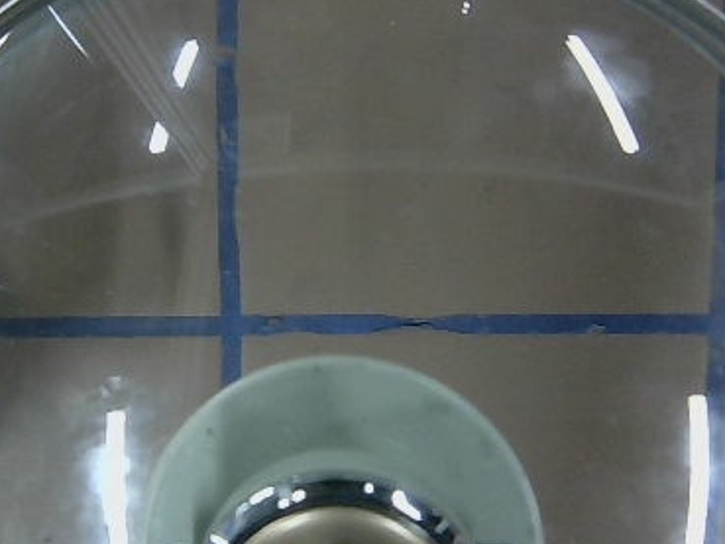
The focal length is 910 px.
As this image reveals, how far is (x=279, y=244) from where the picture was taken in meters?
0.43

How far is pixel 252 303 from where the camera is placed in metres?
0.44

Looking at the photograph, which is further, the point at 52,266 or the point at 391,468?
the point at 52,266

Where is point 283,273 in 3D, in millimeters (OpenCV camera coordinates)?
(-38, 1, 437)

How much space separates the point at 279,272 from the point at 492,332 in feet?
0.35

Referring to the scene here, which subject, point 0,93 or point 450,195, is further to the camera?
point 450,195

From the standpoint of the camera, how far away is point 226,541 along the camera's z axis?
138 mm

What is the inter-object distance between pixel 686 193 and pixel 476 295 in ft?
0.36

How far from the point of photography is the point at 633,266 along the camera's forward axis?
0.45 m

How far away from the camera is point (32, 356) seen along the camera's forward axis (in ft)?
1.29

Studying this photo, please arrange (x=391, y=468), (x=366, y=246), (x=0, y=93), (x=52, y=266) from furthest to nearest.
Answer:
(x=366, y=246), (x=52, y=266), (x=0, y=93), (x=391, y=468)

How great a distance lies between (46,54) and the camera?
191mm

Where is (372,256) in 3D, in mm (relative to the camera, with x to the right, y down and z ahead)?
(4, -8, 439)

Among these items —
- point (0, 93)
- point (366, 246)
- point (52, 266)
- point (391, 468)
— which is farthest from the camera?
point (366, 246)

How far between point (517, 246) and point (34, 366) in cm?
23.1

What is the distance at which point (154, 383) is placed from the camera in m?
0.43

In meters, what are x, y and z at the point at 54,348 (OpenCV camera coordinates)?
(-0.141, 0.035, 0.404)

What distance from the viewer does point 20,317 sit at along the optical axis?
40.8 cm

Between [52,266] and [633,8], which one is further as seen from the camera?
[52,266]

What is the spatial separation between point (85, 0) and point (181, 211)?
241 millimetres

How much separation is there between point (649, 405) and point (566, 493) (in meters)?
0.06

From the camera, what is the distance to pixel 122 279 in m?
0.42

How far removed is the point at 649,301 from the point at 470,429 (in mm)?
320
